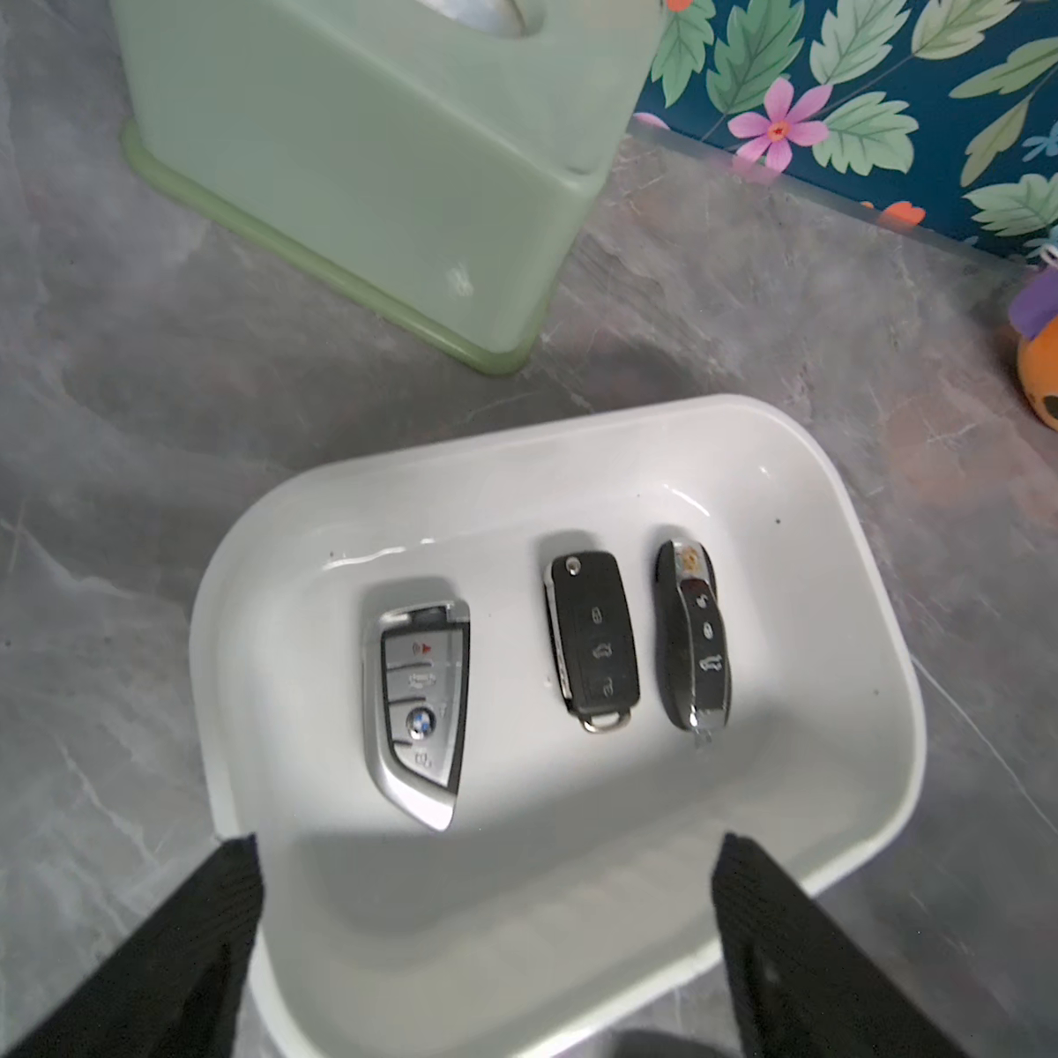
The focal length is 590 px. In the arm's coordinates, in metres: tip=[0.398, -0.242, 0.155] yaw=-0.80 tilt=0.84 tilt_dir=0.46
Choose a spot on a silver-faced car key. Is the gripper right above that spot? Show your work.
Silver-faced car key: at (418, 709)
Where the gripper would land: (385, 798)
Offset right in the picture ~ 0.009 m
Offset up in the picture ~ 0.028 m
Picture right, in the arm's axes = (cos(yaw), sin(yaw)) = (cos(-0.80), sin(-0.80)) = (0.697, -0.717)
Picture up, in the arm's axes = (-sin(yaw), cos(yaw)) = (0.717, 0.697)
Move = offset right * picture right + offset up * picture up = 0.009 * (0.697, -0.717) + 0.028 * (0.717, 0.697) = (0.026, 0.013) m
New position = tip + move = (0.398, -0.242) + (0.026, 0.013) = (0.424, -0.229) m
Length of the move = sqrt(0.026**2 + 0.013**2) = 0.029 m
Lined up (within 0.02 m)? 0.029 >= 0.02, so no
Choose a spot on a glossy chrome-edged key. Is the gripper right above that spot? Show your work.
Glossy chrome-edged key: at (694, 632)
Where the gripper would land: (385, 798)
Offset right in the picture ~ 0.124 m
Offset up in the picture ~ 0.059 m
Picture right, in the arm's axes = (cos(yaw), sin(yaw)) = (cos(-0.80), sin(-0.80)) = (0.697, -0.717)
Picture up, in the arm's axes = (-sin(yaw), cos(yaw)) = (0.717, 0.697)
Move = offset right * picture right + offset up * picture up = 0.124 * (0.697, -0.717) + 0.059 * (0.717, 0.697) = (0.129, -0.048) m
New position = tip + move = (0.398, -0.242) + (0.129, -0.048) = (0.527, -0.290) m
Length of the move = sqrt(0.129**2 + (-0.048)**2) = 0.138 m
Lined up (within 0.02 m)? 0.138 >= 0.02, so no
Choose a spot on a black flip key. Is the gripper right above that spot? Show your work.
Black flip key: at (594, 637)
Where the gripper would land: (385, 798)
Offset right in the picture ~ 0.078 m
Offset up in the picture ~ 0.055 m
Picture right, in the arm's axes = (cos(yaw), sin(yaw)) = (cos(-0.80), sin(-0.80)) = (0.697, -0.717)
Picture up, in the arm's axes = (-sin(yaw), cos(yaw)) = (0.717, 0.697)
Move = offset right * picture right + offset up * picture up = 0.078 * (0.697, -0.717) + 0.055 * (0.717, 0.697) = (0.094, -0.018) m
New position = tip + move = (0.398, -0.242) + (0.094, -0.018) = (0.492, -0.260) m
Length of the move = sqrt(0.094**2 + (-0.018)**2) = 0.096 m
Lined up (within 0.02 m)? 0.096 >= 0.02, so no
